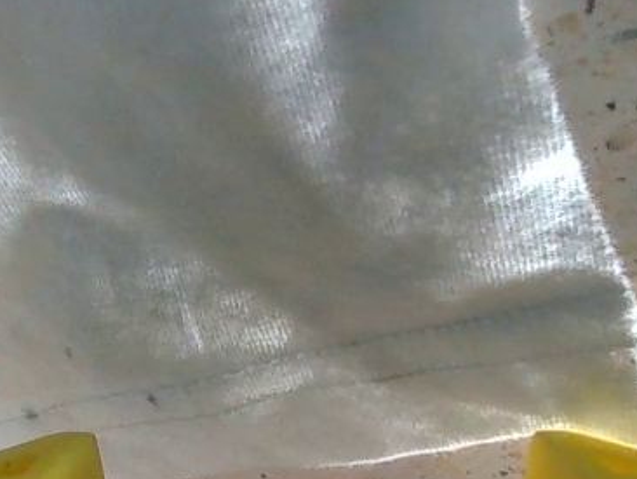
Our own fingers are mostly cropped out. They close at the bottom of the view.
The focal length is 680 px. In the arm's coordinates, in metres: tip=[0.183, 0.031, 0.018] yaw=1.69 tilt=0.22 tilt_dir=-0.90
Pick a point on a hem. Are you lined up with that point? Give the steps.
Hem: pixel (317, 371)
Spot straight below the gripper: (324, 409)
Offset right in the picture ≈ -0.001 m
Offset up in the picture ≈ 0.007 m
Picture right, in the arm's axes = (cos(yaw), sin(yaw)) = (cos(1.69), sin(1.69)) = (-0.119, 0.993)
Picture up, in the arm's axes = (-sin(yaw), cos(yaw)) = (-0.993, -0.119)
Move = offset right × picture right + offset up × picture up = -0.001 × (-0.119, 0.993) + 0.007 × (-0.993, -0.119) = (-0.007, -0.002) m
Target = tip + move = (0.183, 0.031) + (-0.007, -0.002) = (0.176, 0.029) m
Distance to move = √((-0.007)² + (-0.002)²) = 0.007 m
Lined up (within 0.02 m)? 0.007 < 0.02, so yes
